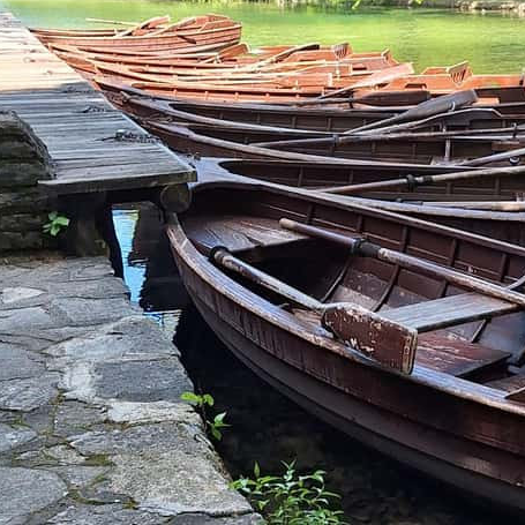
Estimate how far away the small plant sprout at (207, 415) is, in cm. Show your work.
Endpoints: (187, 392), (221, 440)
True size ≈ 18.8 cm
Size in the image = √((221 - 187)² + (440 - 392)²) = 59 px
Focal length ≈ 1040 px
Depth = focal length × true size / size in the image = 1040 × 18.8 / 59 = 331.4 cm
